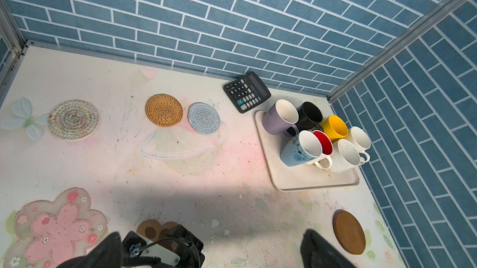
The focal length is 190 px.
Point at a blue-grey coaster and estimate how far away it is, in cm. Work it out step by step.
Position in the image: (204, 118)
Edges: (188, 113), (220, 124)
Size in the image = √((220 - 188)² + (124 - 113)²) = 34 px
Real size ≈ 10.7 cm
Depth = focal length · real size / size in the image = 190 · 10.7 / 34 = 59.8 cm
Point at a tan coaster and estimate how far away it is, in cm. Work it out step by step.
Position in the image: (163, 107)
Edges: (145, 110), (182, 110)
Size in the image = 182 - 145 = 37 px
Real size ≈ 10.7 cm
Depth = focal length · real size / size in the image = 190 · 10.7 / 37 = 54.9 cm
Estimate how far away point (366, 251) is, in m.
0.60
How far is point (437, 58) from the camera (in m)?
0.62
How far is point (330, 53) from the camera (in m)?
0.74
